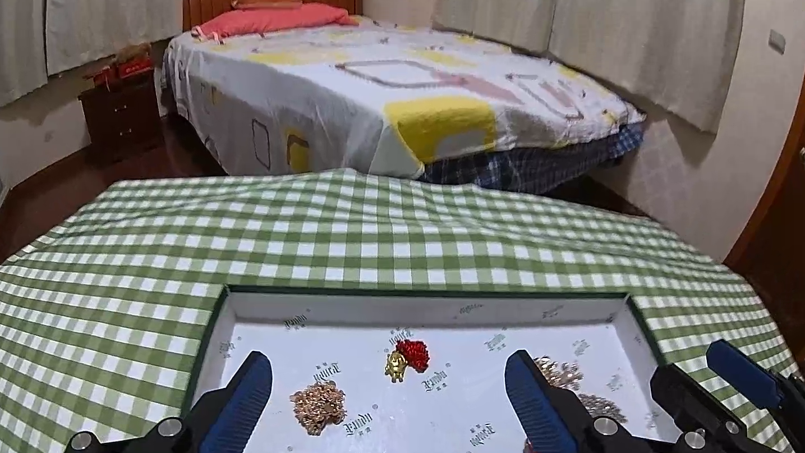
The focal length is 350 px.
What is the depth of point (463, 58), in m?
0.926
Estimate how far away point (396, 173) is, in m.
0.450
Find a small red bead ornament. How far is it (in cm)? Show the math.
Location: (412, 350)
Edges: (404, 339), (427, 366)
Apparent size = √((427 - 404)² + (366 - 339)²) = 35 px
Actual size ≈ 2.4 cm
Depth = focal length · actual size / apparent size = 350 · 2.4 / 35 = 24.0 cm
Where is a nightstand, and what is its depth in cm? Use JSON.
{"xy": [123, 117], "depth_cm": 131.8}
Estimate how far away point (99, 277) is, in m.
0.251
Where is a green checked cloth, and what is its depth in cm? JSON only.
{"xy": [141, 274], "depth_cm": 26.1}
